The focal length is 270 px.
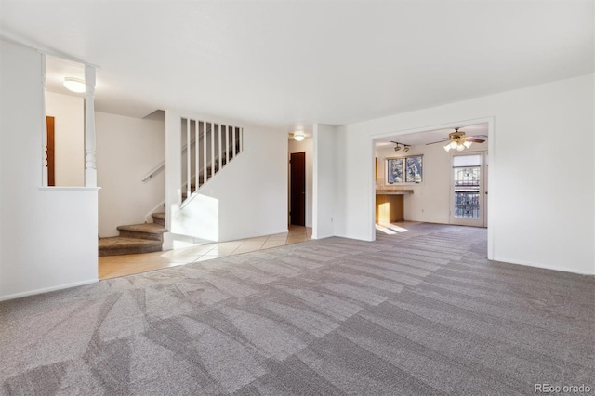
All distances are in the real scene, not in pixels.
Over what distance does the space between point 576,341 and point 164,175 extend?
21.1ft

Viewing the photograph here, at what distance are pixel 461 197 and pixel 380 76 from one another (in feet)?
21.4

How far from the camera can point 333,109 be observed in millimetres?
4766

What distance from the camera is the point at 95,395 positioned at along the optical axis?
134 centimetres

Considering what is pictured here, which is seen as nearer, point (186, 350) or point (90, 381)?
point (90, 381)

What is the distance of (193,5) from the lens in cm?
205

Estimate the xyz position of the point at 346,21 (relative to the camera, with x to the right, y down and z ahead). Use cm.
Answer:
(41, -148, 224)

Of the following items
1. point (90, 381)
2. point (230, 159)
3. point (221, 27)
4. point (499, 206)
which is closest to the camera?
point (90, 381)

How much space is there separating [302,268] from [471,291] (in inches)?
76.2

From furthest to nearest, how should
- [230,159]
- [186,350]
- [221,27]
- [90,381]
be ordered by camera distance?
[230,159] > [221,27] > [186,350] > [90,381]

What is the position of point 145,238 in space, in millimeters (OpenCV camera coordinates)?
(-2758, 734, 4832)

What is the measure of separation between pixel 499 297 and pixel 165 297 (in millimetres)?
3266

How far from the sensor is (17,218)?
264 cm

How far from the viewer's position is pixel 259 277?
323 cm

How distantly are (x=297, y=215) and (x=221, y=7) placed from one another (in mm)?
6412

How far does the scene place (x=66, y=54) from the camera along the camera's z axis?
9.36ft

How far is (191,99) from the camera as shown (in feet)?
13.8

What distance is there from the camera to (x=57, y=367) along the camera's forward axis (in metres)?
1.57

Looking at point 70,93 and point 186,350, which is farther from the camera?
point 70,93

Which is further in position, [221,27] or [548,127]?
[548,127]

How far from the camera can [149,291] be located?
2.80 metres

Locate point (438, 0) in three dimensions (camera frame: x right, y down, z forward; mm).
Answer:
(1055, -1479, 1994)

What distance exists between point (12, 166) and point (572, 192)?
6.38 m
